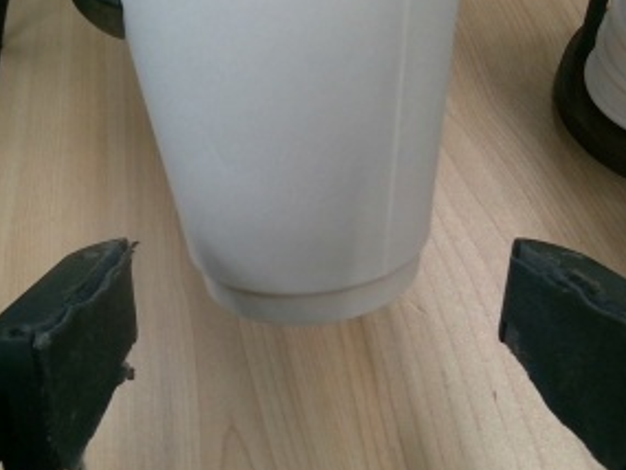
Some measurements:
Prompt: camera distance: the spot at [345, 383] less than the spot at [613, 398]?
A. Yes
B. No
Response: B.

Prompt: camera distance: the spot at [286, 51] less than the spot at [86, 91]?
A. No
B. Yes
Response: B.

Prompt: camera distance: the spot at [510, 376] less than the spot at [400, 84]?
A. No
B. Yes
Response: A.

